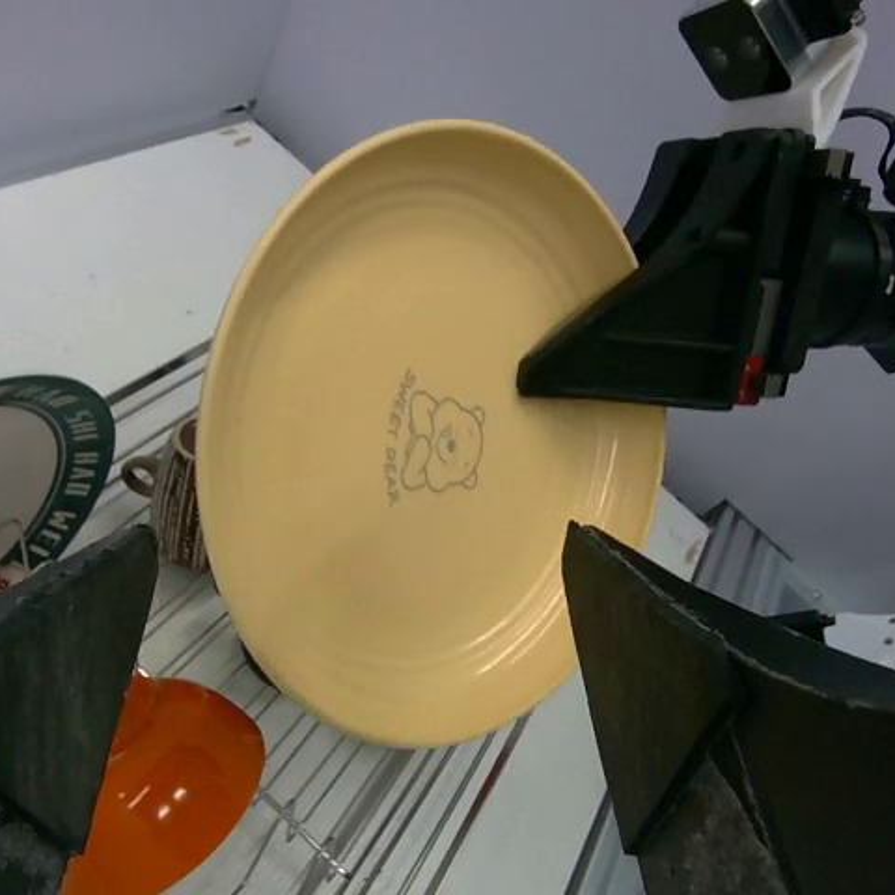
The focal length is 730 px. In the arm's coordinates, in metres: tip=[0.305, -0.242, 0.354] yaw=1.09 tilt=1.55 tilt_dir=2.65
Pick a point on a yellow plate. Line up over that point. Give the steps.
Yellow plate: pixel (390, 498)
Where the gripper would land: (148, 831)
Gap right in the image: about 0.035 m
Gap up in the image: about 0.070 m
Image right, in the arm's axes = (cos(yaw), sin(yaw)) = (cos(1.09), sin(1.09)) = (0.462, 0.887)
Image up, in the arm's axes = (-sin(yaw), cos(yaw)) = (-0.887, 0.462)
Move = gap right * image right + gap up * image up = 0.035 * (0.462, 0.887) + 0.070 * (-0.887, 0.462) = (-0.046, 0.063) m
Goal = tip + move = (0.305, -0.242) + (-0.046, 0.063) = (0.259, -0.179) m
Distance to move = sqrt((-0.046)^2 + 0.063^2) = 0.078 m
Lined up before moving (within 0.02 m)? 0.078 >= 0.02, so no
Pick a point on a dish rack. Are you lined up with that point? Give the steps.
Dish rack: pixel (349, 815)
Where the gripper would land: (148, 831)
Gap right in the image: about 0.135 m
Gap up in the image: about 0.044 m
Image right, in the arm's axes = (cos(yaw), sin(yaw)) = (cos(1.09), sin(1.09)) = (0.462, 0.887)
Image up, in the arm's axes = (-sin(yaw), cos(yaw)) = (-0.887, 0.462)
Move = gap right * image right + gap up * image up = 0.135 * (0.462, 0.887) + 0.044 * (-0.887, 0.462) = (0.023, 0.140) m
Goal = tip + move = (0.305, -0.242) + (0.023, 0.140) = (0.328, -0.102) m
Distance to move = sqrt(0.023^2 + 0.140^2) = 0.142 m
Lined up (within 0.02 m)? 0.142 >= 0.02, so no
